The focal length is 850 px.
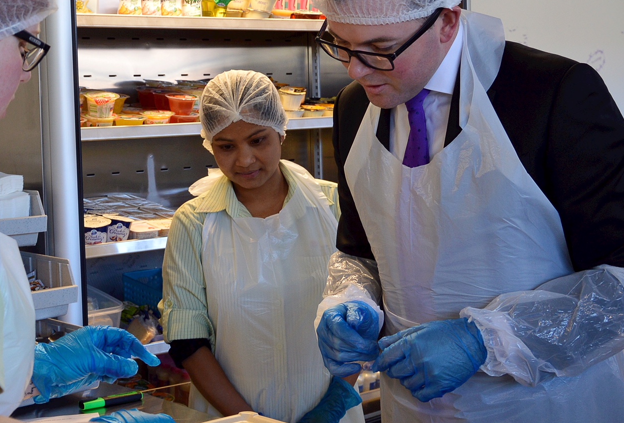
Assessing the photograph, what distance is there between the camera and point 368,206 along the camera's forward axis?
1979 mm

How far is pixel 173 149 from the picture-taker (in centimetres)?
354

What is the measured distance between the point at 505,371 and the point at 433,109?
0.57m

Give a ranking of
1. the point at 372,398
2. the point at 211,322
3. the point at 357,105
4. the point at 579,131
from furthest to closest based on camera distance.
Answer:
the point at 372,398, the point at 211,322, the point at 357,105, the point at 579,131

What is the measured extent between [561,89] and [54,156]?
4.66 feet

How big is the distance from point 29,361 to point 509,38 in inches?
226

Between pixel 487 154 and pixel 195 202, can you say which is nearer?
pixel 487 154

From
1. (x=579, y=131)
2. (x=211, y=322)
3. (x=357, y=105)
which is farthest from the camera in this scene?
(x=211, y=322)

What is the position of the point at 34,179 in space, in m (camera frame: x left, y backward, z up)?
(0.83, -2.49, 0.10)

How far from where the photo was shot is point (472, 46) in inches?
72.5

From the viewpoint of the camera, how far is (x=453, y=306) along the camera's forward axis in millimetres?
1847

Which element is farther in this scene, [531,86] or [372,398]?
[372,398]

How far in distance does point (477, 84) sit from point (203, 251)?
3.62ft

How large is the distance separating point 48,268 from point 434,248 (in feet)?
3.62

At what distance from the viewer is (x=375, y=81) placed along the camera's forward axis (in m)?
1.78

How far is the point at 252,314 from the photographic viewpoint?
2.54 m

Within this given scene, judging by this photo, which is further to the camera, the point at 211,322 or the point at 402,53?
the point at 211,322

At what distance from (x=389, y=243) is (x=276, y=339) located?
0.72 m

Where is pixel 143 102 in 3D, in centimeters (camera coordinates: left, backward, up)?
(66, -327, 43)

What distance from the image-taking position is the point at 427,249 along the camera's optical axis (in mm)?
1857

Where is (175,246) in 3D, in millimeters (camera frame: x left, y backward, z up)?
(418, -2592, -108)

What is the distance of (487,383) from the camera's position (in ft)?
5.95

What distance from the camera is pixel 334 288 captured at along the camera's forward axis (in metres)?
2.16
